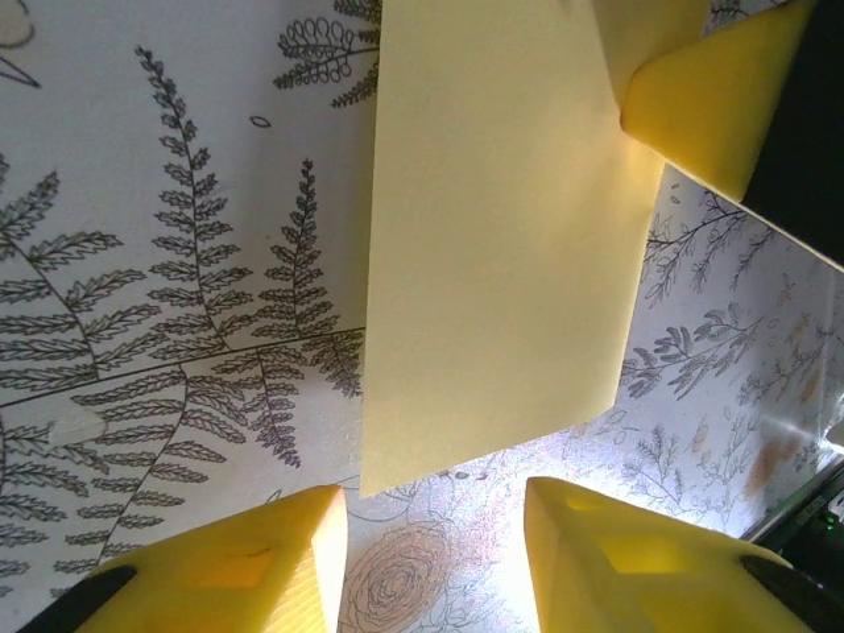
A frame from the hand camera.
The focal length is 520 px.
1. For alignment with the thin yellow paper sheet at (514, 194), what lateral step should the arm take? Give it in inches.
right: 0.7
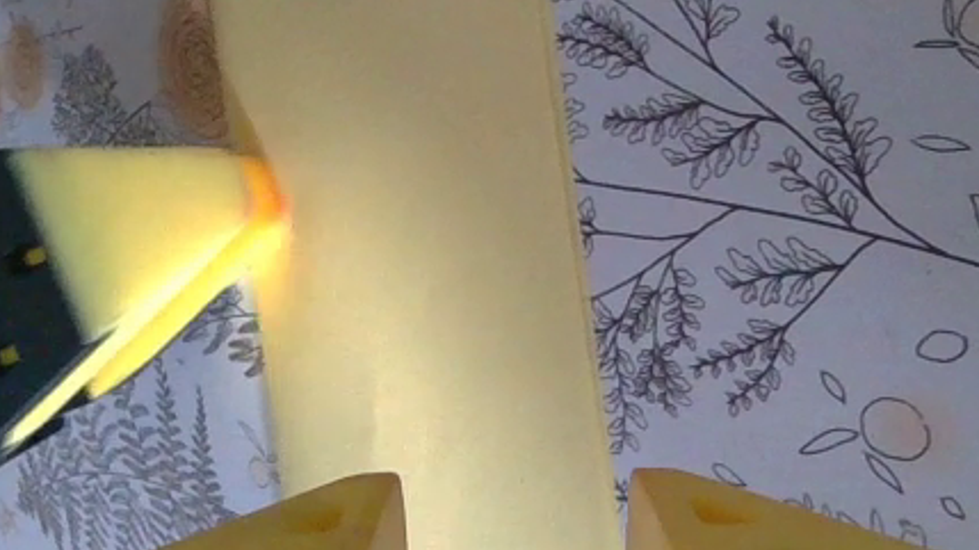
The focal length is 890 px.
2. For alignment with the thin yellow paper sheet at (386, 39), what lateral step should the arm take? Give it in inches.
left: 0.9
